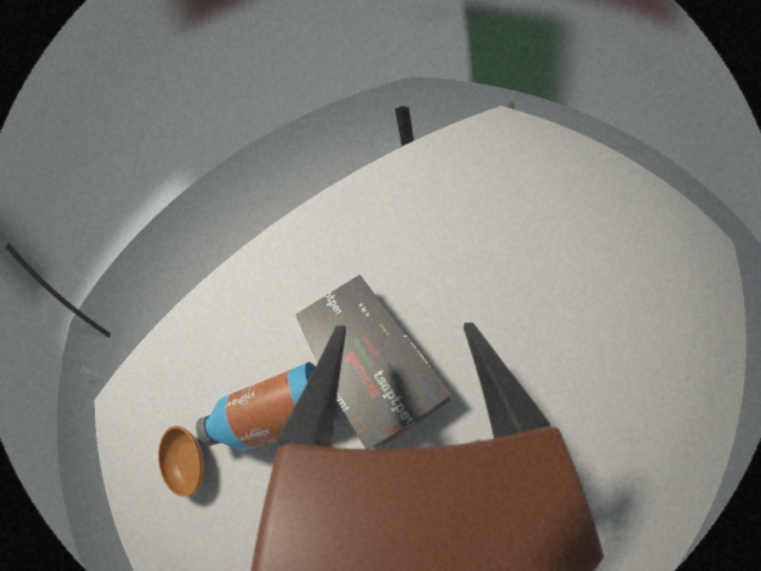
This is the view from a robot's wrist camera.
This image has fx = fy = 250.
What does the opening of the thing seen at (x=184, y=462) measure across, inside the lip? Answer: ~7.7 centimeters.
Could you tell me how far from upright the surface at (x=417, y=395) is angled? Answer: ~90 degrees.
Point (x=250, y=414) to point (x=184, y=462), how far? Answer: ~16.0 centimeters.
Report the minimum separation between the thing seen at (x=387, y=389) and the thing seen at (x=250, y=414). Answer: ~0.5 centimeters.
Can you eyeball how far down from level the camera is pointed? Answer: ~54 degrees.
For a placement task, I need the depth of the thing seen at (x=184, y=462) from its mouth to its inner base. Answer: ~1.8 centimeters.
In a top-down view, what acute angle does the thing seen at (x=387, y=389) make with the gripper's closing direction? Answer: ~59 degrees.
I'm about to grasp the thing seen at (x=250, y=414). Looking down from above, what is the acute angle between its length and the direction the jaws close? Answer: ~23 degrees.
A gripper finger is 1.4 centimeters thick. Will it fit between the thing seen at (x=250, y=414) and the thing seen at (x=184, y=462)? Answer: Yes.
